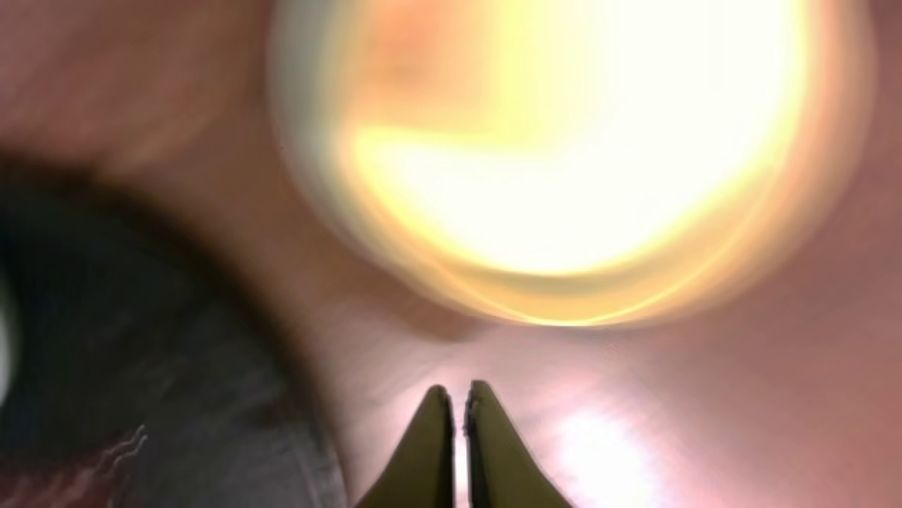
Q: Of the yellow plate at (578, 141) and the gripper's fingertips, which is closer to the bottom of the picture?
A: The gripper's fingertips
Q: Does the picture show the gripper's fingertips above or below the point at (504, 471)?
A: Above
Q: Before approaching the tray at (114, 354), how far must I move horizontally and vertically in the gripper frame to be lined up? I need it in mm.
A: Left: 172 millimeters, then down: 74 millimeters
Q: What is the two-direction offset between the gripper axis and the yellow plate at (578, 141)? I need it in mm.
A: Right: 61 millimeters, then up: 29 millimeters
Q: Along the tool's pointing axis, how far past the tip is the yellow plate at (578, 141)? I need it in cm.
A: 14.5 centimeters
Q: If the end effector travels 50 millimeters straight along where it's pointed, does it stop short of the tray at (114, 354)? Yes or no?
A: Yes
